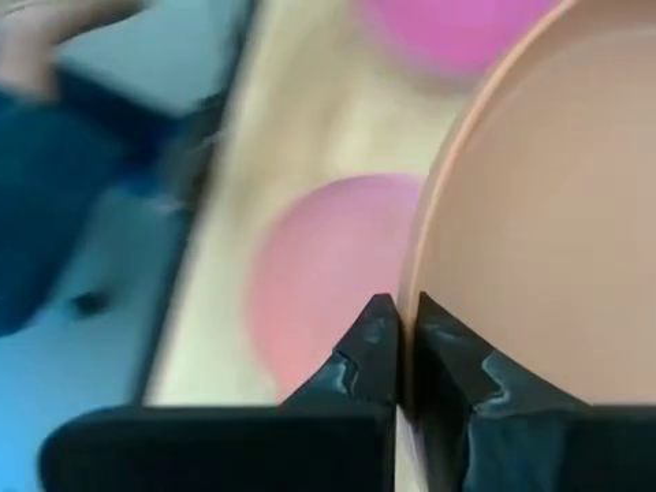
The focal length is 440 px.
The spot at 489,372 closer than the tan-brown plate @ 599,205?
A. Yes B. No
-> A.
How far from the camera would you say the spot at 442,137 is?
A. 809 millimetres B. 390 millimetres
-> B.
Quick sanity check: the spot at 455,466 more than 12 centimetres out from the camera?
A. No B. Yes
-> A.
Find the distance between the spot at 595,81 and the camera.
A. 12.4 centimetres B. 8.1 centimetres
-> A.
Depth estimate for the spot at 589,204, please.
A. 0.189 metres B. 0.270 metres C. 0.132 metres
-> C.
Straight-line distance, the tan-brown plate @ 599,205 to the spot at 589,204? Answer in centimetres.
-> 0.4 centimetres
